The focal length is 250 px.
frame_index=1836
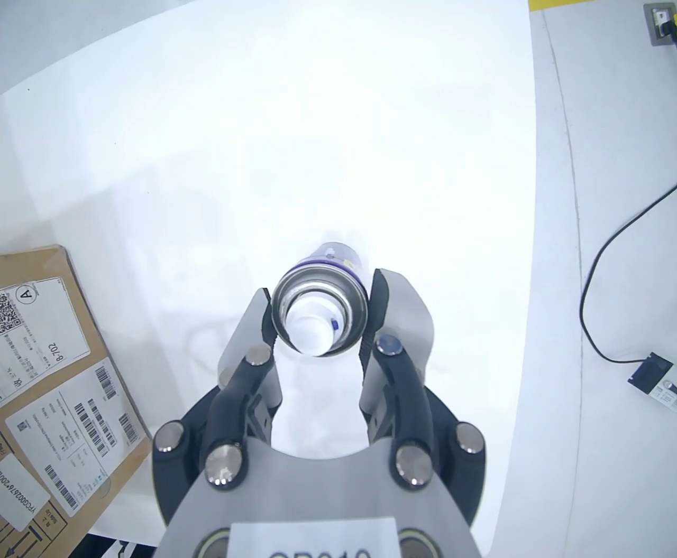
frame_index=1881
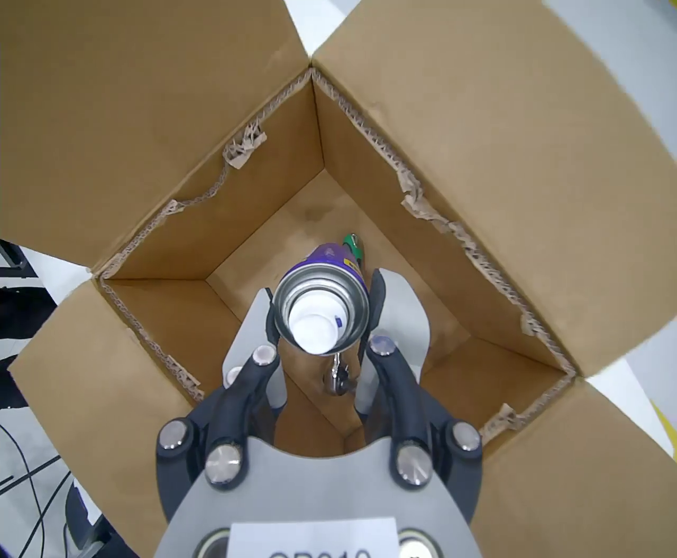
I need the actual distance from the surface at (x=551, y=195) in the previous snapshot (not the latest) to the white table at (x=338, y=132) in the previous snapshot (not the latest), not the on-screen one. The distance is about 0.785 meters.
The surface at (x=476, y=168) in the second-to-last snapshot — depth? Close to 0.171 meters.
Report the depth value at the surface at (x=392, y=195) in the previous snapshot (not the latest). Roughly 0.182 meters.
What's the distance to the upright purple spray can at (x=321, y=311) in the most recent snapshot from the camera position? Depth: 0.099 meters.
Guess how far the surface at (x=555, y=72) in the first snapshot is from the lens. Roughly 0.581 meters.
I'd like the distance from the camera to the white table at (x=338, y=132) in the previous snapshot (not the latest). I'd estimate 0.174 meters.
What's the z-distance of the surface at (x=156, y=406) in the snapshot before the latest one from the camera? About 0.263 meters from the camera.
